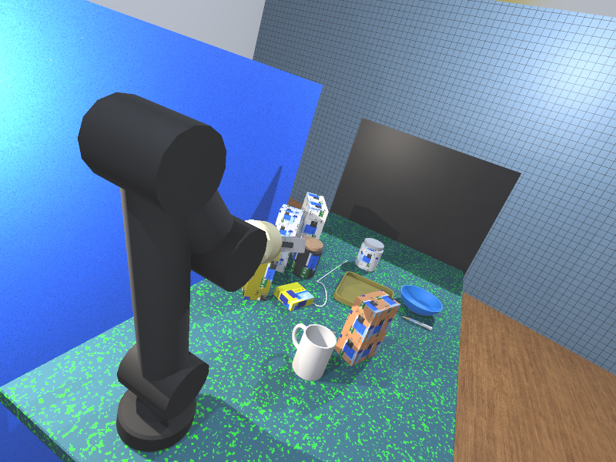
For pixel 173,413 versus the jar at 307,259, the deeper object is the jar at 307,259.
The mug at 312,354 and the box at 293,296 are 26.7 centimeters apart.
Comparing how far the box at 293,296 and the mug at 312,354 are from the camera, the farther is the box.
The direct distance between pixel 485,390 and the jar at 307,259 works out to 184.8 centimeters.
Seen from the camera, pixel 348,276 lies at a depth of 122.1 centimeters.
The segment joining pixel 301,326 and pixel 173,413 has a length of 32.9 centimeters.
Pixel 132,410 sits 53.7 centimeters from the camera.
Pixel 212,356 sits 72.3 centimeters from the camera.
